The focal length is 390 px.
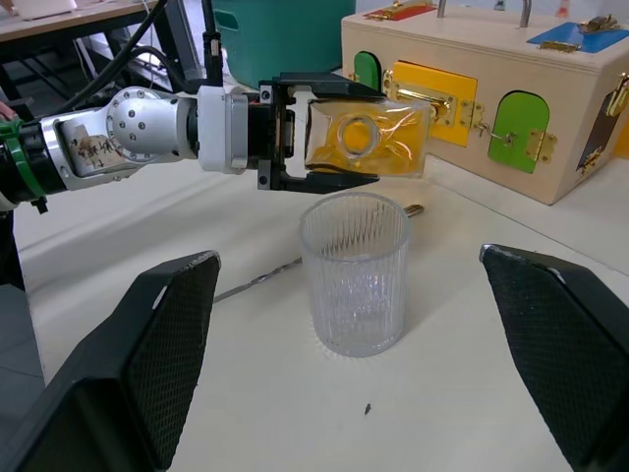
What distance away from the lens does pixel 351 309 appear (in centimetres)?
23.6

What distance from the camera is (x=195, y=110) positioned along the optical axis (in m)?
0.268

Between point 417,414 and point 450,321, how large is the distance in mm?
76

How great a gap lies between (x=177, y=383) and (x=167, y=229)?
1.132ft

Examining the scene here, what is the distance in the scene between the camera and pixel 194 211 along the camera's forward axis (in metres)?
0.415

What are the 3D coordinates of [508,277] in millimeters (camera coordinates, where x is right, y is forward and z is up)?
(46, 90, -11)

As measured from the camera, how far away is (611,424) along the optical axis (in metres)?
0.062

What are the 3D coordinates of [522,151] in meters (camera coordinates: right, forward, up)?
(0.196, 0.361, 0.076)

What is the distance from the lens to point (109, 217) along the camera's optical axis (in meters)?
0.416

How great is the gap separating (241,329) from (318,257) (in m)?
0.110

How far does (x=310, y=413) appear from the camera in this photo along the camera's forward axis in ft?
0.781

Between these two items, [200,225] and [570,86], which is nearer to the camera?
[570,86]

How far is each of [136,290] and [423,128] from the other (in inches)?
8.92

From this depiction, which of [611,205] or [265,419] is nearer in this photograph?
[265,419]

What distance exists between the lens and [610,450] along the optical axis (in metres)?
0.063

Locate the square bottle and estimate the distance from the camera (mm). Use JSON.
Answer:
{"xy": [365, 139], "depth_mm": 257}

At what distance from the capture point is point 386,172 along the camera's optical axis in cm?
26.4

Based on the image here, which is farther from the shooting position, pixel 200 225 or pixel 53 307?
pixel 200 225
